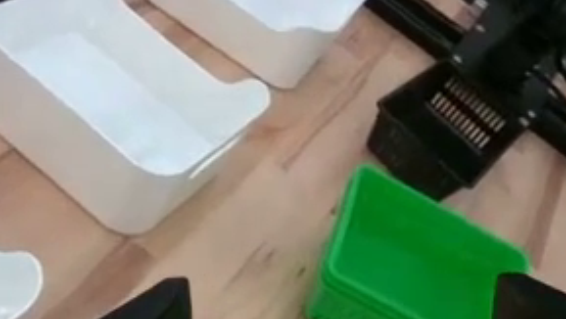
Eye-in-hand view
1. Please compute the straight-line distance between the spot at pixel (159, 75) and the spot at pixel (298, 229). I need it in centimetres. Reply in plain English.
Roughly 16.4 centimeters.
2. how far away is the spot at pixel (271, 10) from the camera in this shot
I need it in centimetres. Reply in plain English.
The depth is 66.2 centimeters.
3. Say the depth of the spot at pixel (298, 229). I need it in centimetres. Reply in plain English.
Somewhere near 50.3 centimeters.
